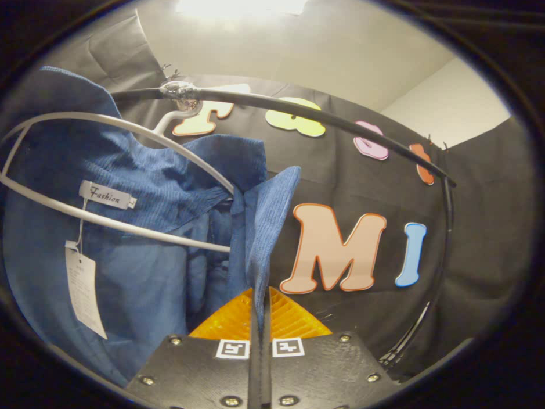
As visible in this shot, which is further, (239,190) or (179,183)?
(239,190)

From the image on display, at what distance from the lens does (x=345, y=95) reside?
5.826 ft

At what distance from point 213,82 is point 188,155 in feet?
2.88

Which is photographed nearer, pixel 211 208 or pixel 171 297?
pixel 171 297

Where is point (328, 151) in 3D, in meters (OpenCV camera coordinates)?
(0.202, -0.216, 0.627)

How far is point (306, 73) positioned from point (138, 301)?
90.25 inches

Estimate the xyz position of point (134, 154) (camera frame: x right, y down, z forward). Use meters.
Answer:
(-0.140, -0.060, 0.147)

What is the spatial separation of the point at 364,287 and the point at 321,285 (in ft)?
0.52

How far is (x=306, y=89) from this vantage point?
0.80m

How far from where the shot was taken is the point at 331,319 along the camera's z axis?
0.44 m

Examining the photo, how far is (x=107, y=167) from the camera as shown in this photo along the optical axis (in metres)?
0.11

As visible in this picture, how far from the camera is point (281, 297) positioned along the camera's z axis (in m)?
0.12

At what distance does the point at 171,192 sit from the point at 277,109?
5.90 inches

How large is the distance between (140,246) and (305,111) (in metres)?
0.23

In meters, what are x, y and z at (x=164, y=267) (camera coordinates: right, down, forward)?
(-0.098, 0.065, 0.141)

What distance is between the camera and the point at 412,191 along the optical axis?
0.65 meters

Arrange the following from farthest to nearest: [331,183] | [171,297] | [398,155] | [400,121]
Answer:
1. [400,121]
2. [398,155]
3. [331,183]
4. [171,297]

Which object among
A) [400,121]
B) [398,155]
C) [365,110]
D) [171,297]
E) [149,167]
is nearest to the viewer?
[171,297]

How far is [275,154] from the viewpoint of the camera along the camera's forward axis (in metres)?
0.58

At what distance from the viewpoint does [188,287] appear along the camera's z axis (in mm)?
161

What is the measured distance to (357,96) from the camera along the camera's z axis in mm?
1746

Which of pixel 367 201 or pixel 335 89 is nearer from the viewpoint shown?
pixel 367 201

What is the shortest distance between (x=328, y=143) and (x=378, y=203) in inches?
12.05
